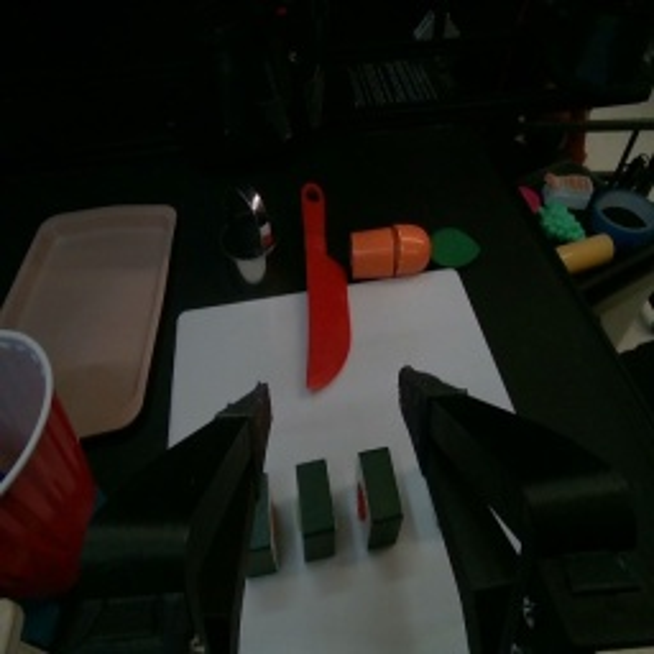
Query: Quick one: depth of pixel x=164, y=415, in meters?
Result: About 0.310 m.
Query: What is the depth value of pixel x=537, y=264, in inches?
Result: It's about 15.2 in away.
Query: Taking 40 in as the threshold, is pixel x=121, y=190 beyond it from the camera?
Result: No.
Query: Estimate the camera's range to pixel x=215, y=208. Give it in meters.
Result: 0.440 m or so.
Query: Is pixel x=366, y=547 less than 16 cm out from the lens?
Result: No.
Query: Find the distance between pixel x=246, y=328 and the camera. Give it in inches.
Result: About 13.8 in from the camera.
